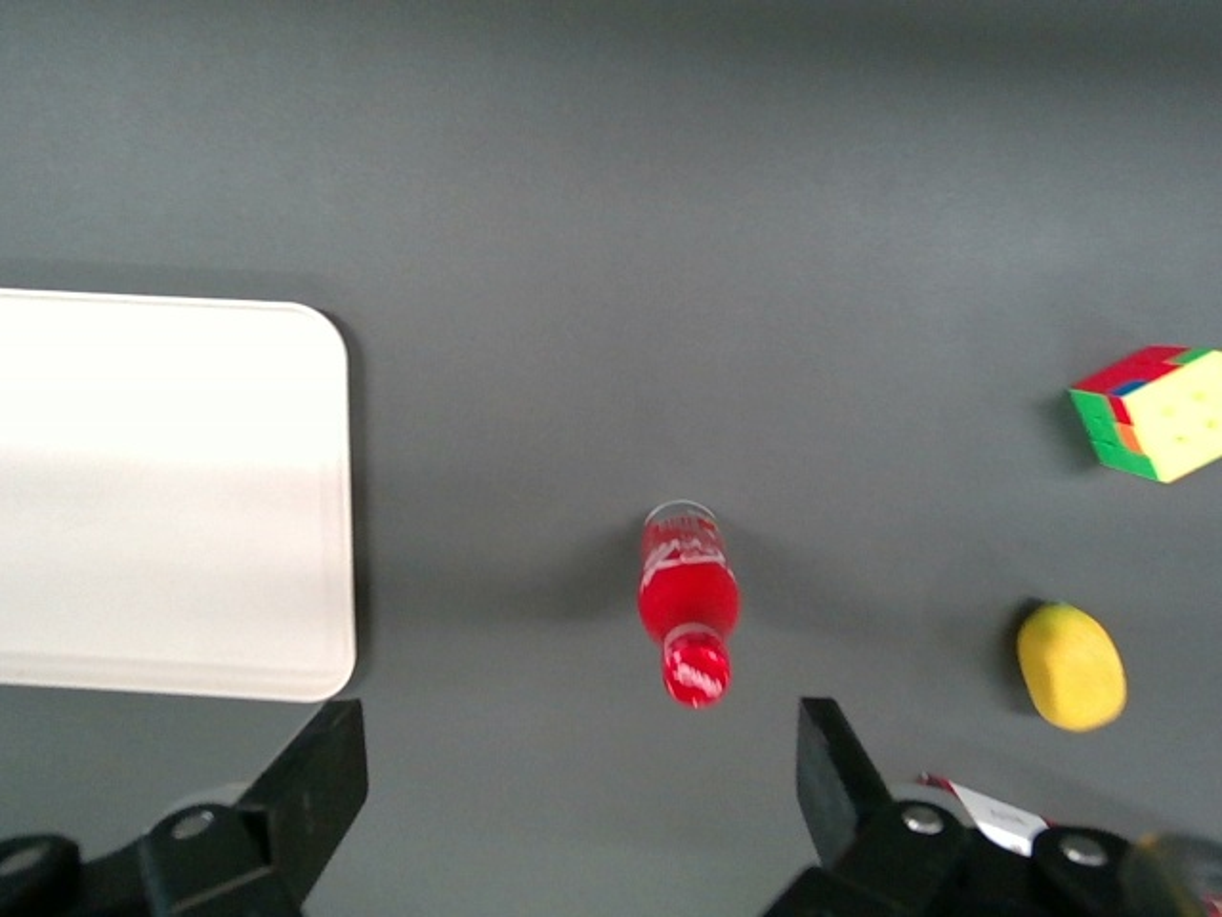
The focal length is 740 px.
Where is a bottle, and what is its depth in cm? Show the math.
Pixel: (690, 591)
Edge pixels: (638, 603), (737, 603)
Span in the image = 737 - 638 = 99 px
Actual span ≈ 4.9 cm
Depth = focal length × actual span / span in the image = 740 × 4.9 / 99 = 36.6 cm
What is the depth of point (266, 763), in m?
0.52
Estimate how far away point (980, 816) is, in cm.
49.2
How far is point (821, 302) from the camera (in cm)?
45.3
